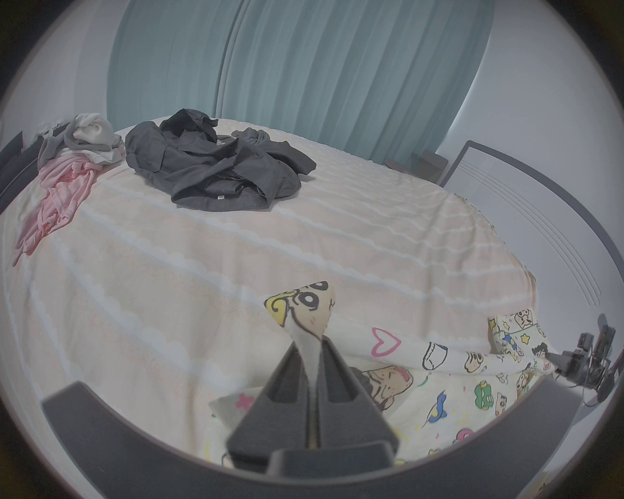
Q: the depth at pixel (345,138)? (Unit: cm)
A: I'd estimate 108.0 cm.
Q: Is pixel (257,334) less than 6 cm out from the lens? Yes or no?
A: no
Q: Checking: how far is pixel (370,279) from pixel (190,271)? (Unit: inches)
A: approx 8.4 in
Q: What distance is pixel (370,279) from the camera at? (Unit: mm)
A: Roughly 217 mm.
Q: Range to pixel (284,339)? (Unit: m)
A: It's 0.132 m away.
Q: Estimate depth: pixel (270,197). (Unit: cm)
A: It's roughly 25.2 cm from the lens.
